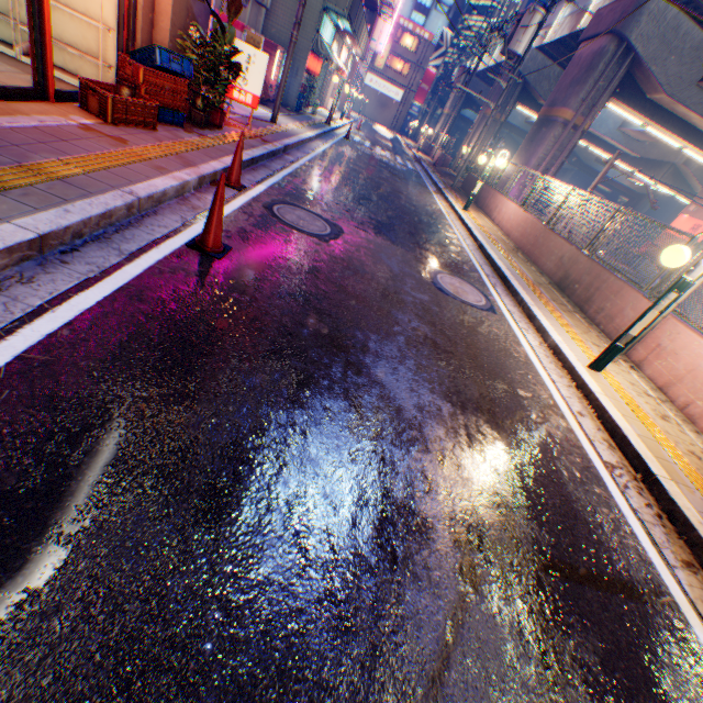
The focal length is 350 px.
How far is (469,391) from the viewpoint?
13.0ft

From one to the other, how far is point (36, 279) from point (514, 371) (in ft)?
17.1

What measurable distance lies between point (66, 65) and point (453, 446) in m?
9.06

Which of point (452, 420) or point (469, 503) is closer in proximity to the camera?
point (469, 503)

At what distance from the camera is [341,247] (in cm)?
589

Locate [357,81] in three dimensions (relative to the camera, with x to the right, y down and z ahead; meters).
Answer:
(0.71, -31.74, 41.38)

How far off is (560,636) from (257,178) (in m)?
7.76

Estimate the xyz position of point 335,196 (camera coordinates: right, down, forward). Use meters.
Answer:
(-0.39, -3.77, 8.52)

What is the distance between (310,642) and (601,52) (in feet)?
73.6

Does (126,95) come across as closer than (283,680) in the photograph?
No

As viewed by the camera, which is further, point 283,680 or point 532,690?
point 532,690

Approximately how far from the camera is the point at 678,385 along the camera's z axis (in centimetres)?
575

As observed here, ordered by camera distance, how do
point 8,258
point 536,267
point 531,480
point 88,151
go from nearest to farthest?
1. point 8,258
2. point 531,480
3. point 88,151
4. point 536,267

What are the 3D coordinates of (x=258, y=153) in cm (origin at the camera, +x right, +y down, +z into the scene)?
(-206, -439, 779)

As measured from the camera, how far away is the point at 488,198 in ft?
54.3

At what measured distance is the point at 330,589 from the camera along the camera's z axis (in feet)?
6.06

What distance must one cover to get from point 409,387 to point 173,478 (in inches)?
89.6

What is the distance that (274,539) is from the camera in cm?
192

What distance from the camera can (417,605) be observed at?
6.43 ft

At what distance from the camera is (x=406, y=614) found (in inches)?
74.9

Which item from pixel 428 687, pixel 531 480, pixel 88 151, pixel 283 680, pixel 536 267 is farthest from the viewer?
pixel 536 267

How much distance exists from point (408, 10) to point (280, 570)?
3817 inches

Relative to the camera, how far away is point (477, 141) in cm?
1895
